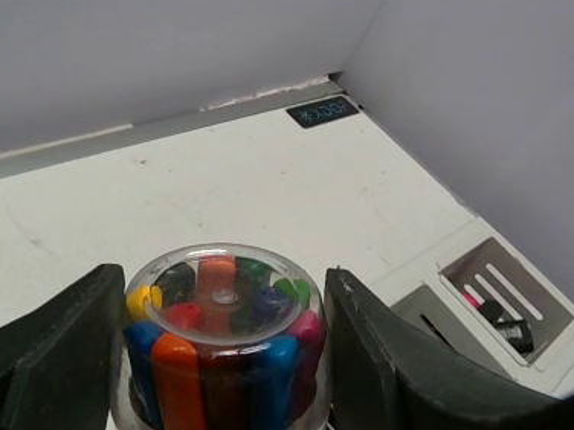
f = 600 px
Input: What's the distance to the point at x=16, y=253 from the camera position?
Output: 16.0 inches
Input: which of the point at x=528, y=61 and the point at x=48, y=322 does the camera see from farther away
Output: The point at x=528, y=61
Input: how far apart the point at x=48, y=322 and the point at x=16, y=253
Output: 13.4 inches
